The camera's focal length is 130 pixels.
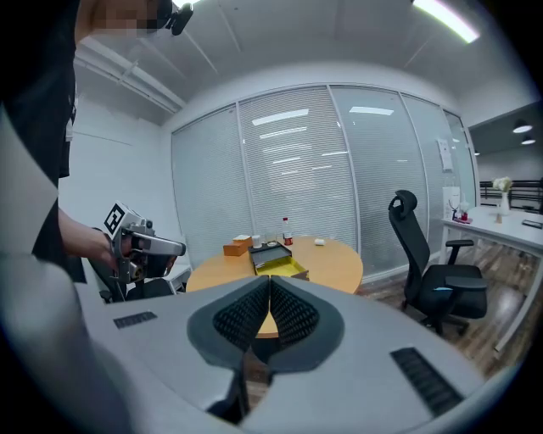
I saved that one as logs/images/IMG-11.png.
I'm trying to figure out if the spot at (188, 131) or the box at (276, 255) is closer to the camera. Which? box at (276, 255)
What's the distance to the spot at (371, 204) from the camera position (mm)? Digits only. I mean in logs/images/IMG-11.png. 1153
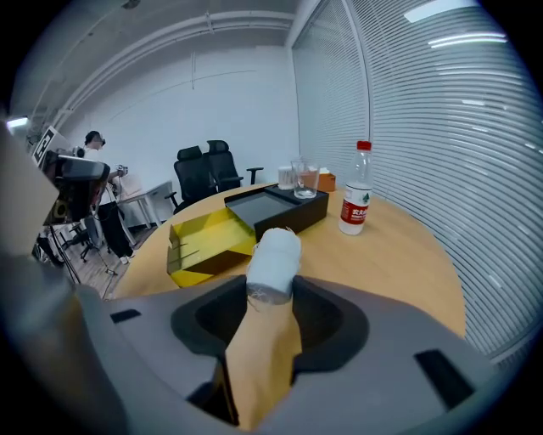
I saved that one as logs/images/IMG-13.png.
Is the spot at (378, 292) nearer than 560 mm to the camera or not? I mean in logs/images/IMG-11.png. no
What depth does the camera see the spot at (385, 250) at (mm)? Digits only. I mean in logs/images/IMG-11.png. 1169
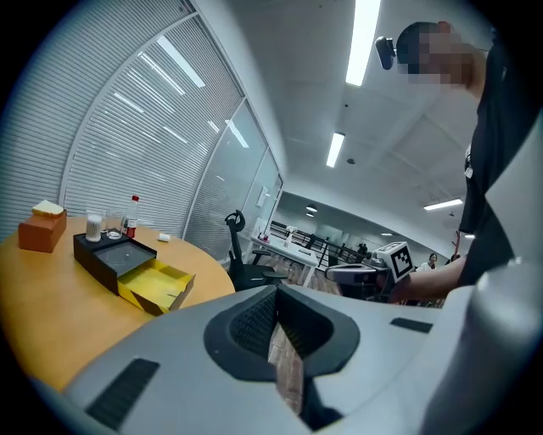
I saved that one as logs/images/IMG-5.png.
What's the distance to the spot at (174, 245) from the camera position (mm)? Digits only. 631
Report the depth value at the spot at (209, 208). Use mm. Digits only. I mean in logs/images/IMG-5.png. 1507
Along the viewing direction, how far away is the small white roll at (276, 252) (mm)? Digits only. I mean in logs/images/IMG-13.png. 104
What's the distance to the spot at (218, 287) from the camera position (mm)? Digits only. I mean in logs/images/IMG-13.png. 69
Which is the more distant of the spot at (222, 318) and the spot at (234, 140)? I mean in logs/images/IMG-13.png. spot at (234, 140)
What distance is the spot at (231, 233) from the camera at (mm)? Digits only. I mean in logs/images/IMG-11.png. 1429
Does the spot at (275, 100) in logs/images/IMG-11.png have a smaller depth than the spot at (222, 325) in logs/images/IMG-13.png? no
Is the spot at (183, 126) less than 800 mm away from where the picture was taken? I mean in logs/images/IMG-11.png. no
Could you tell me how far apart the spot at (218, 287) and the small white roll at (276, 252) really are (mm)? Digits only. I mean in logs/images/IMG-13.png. 52
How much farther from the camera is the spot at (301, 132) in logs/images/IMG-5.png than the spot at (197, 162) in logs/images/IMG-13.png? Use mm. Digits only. 1097
